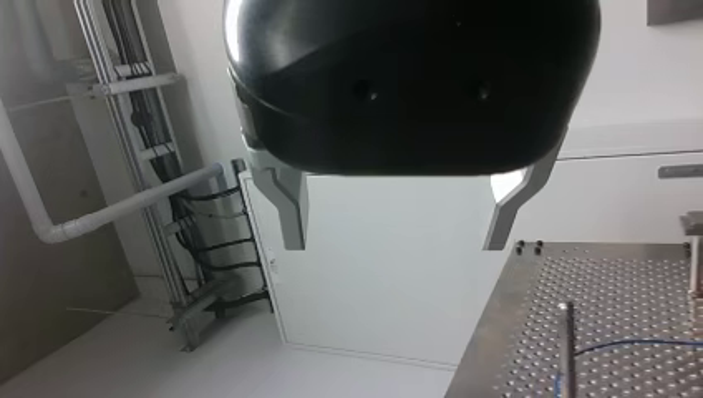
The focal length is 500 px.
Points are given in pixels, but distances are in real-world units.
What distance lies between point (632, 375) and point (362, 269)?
1.143m

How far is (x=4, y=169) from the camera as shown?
2073 millimetres

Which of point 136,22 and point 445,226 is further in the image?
point 136,22

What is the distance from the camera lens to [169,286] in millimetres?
1994

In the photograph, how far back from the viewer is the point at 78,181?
2.351 meters

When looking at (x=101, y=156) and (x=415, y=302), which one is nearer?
(x=415, y=302)

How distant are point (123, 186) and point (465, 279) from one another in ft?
5.577

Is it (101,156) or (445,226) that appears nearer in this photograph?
(445,226)

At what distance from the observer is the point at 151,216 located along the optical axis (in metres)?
1.895

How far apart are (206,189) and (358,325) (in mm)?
865

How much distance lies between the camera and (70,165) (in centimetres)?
231.9

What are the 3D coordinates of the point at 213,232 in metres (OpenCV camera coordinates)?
(-0.612, 0.077, 2.140)

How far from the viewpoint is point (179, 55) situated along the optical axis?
6.351 feet

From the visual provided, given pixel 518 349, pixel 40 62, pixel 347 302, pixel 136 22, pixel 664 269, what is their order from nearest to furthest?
1. pixel 518 349
2. pixel 664 269
3. pixel 347 302
4. pixel 136 22
5. pixel 40 62

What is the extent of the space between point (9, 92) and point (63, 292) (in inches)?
35.04

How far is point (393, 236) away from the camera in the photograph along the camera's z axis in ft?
5.021

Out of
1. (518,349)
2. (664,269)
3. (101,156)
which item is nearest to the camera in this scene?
(518,349)

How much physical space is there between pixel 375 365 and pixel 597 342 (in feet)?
4.004

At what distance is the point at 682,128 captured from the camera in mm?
1250

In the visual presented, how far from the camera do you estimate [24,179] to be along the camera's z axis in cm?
148.8

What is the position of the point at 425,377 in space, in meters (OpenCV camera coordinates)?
(0.220, 0.526, 1.635)

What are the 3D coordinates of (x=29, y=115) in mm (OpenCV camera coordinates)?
(-1405, -426, 2161)

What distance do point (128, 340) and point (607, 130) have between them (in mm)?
2035
